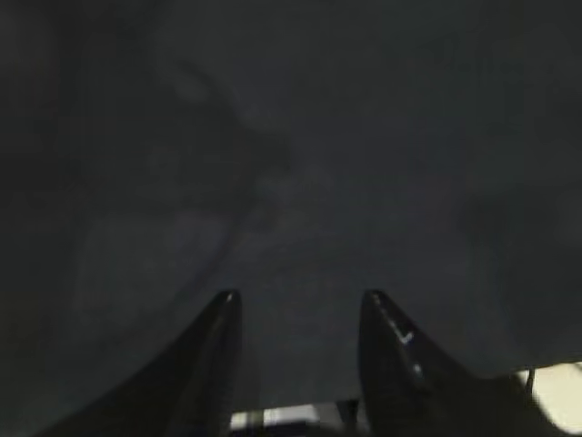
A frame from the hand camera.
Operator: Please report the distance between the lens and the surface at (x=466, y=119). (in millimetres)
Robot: 246
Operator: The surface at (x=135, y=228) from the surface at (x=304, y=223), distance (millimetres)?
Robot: 89
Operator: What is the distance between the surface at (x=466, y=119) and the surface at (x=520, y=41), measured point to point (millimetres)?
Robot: 50
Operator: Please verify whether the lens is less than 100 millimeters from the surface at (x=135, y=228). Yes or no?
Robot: no
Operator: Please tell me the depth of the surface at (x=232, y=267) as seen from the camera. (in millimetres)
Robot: 242
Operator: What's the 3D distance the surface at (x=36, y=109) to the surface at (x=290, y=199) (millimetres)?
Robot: 134
